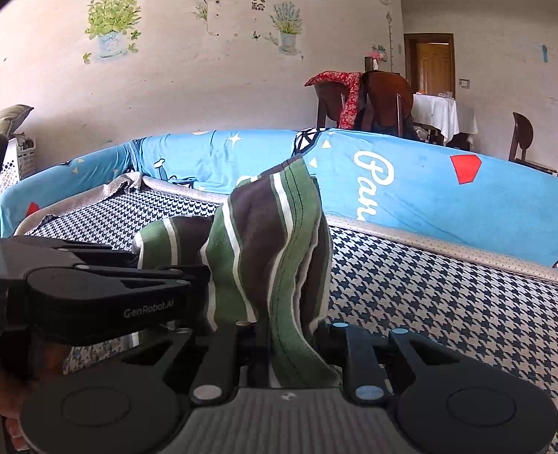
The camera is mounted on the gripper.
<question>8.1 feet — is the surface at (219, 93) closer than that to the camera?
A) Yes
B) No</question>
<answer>A</answer>
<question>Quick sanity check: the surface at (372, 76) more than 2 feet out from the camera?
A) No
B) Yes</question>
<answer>B</answer>
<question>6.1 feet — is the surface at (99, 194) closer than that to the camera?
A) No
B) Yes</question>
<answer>B</answer>
